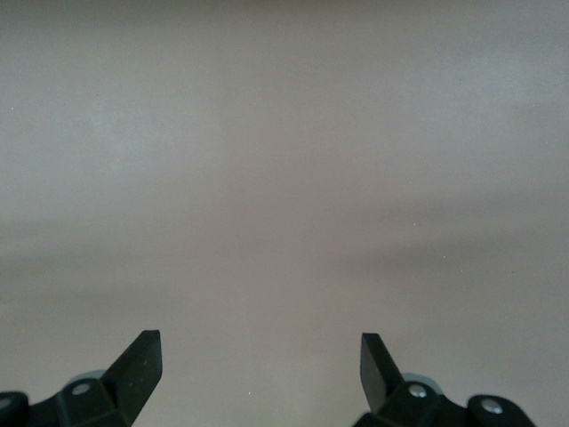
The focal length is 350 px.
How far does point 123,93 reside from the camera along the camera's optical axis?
536 millimetres

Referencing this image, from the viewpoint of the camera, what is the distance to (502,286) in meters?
0.594

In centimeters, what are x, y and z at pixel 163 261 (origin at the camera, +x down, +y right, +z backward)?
(8.0, -21.0, -58.2)

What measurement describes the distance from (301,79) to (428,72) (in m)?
0.199

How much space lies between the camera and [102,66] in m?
0.529

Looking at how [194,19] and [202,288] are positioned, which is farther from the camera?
[202,288]

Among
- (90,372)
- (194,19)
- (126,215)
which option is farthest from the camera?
(90,372)

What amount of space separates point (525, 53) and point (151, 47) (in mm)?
580

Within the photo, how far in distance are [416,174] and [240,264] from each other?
328 mm

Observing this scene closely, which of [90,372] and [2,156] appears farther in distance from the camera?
[90,372]

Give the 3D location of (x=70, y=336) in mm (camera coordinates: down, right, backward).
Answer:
(216, -383, -603)

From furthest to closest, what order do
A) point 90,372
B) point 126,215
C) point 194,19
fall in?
point 90,372, point 126,215, point 194,19

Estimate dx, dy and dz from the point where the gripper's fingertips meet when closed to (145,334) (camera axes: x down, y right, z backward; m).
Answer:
(-0.008, -0.050, 0.017)

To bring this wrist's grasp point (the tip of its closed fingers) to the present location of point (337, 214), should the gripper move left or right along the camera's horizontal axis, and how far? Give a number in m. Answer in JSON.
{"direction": "right", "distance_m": 0.094}

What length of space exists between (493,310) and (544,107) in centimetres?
34.7

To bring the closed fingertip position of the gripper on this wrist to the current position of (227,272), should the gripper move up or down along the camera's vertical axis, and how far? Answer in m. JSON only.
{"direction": "down", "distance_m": 0.039}

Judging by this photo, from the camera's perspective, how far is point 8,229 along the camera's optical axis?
570 millimetres

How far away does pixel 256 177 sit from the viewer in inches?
22.03

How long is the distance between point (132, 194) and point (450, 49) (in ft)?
1.823

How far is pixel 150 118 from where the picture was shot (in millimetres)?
543

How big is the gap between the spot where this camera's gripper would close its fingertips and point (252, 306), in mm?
447

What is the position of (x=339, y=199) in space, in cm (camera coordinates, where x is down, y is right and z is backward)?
(-2.5, 8.6, -56.7)

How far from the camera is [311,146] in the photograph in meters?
0.552

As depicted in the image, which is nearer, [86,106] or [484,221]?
[86,106]

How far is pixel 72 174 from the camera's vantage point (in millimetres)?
557

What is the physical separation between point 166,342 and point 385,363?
1.878 ft

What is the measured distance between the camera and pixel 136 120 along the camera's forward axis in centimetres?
54.3
